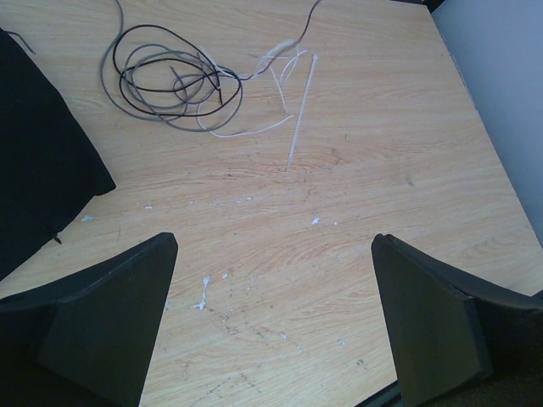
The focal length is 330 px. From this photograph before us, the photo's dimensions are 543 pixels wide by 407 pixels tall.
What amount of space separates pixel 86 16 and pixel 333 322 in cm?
53.4

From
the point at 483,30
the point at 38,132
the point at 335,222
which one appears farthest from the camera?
the point at 483,30

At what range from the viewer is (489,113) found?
0.809m

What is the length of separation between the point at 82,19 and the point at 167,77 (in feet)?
0.424

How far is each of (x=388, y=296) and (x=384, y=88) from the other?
615 mm

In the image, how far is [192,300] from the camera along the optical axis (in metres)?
0.389

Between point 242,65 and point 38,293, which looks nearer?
point 38,293

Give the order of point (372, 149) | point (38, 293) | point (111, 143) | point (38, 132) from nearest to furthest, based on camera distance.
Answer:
point (38, 293) < point (38, 132) < point (111, 143) < point (372, 149)

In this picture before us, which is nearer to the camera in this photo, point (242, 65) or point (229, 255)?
point (229, 255)

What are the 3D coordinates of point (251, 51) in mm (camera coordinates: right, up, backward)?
(-33, 252, -544)

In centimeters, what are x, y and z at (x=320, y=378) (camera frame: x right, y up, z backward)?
(6.2, -22.3, -42.1)

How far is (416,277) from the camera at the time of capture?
10.2 cm

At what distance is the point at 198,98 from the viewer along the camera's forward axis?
476mm

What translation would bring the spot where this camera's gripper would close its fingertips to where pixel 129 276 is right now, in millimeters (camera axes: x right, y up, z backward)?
(-38, -5, 47)

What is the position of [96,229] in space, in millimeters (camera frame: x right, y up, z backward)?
(-197, -28, -370)

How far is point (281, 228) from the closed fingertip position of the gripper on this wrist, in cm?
31.7

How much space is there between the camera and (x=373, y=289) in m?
0.496

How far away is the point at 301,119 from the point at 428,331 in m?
0.482

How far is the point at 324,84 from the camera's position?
0.588 m

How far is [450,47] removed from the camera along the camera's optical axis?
33.88 inches

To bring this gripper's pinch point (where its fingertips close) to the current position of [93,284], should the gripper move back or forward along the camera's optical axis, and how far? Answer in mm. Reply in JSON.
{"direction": "back", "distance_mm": 63}

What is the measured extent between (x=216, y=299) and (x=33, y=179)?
23.4cm

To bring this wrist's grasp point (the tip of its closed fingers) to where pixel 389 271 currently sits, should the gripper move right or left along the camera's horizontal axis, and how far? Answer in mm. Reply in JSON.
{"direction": "right", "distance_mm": 51}

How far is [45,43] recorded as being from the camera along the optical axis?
1.347ft

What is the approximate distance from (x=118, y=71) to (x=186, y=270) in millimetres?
278

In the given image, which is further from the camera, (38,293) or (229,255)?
(229,255)

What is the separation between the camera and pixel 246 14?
1.849 ft
